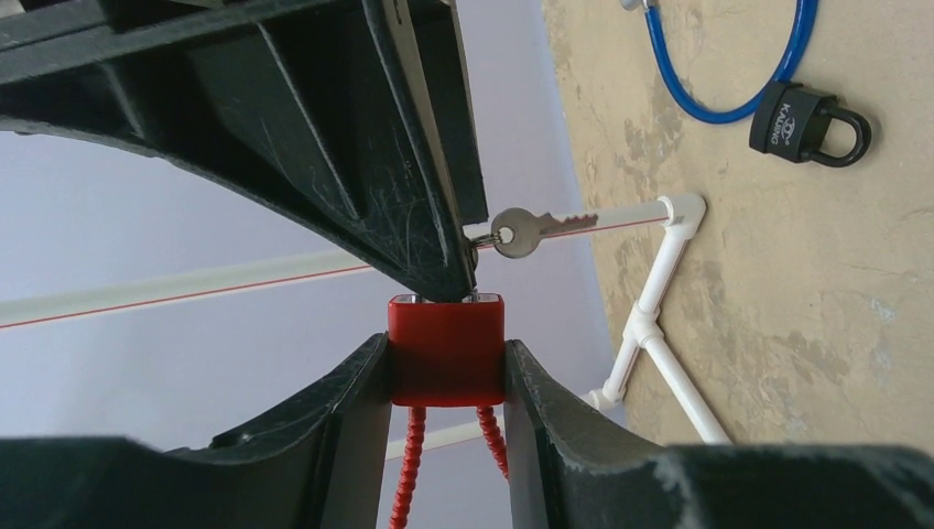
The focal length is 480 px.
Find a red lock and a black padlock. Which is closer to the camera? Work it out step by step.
Red lock: pixel (445, 335), depth ≈ 12.8 cm
Black padlock: pixel (795, 110), depth ≈ 36.2 cm
Depths: 12.8 < 36.2
Closer: red lock
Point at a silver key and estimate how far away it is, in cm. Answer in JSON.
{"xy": [520, 228], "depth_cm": 13.8}
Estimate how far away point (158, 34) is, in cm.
9.1
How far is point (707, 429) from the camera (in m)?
0.525
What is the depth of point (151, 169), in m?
0.715
